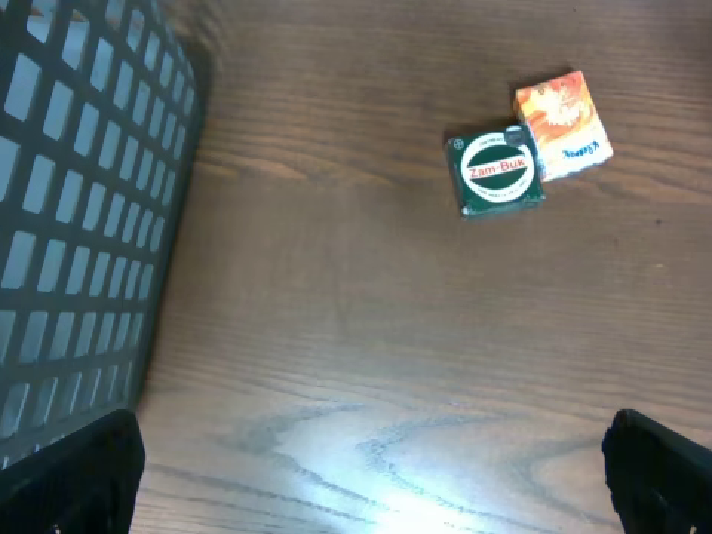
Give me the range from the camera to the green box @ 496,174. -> 0.368 m
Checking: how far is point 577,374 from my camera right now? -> 0.368 m
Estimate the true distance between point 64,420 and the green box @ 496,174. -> 0.330 m
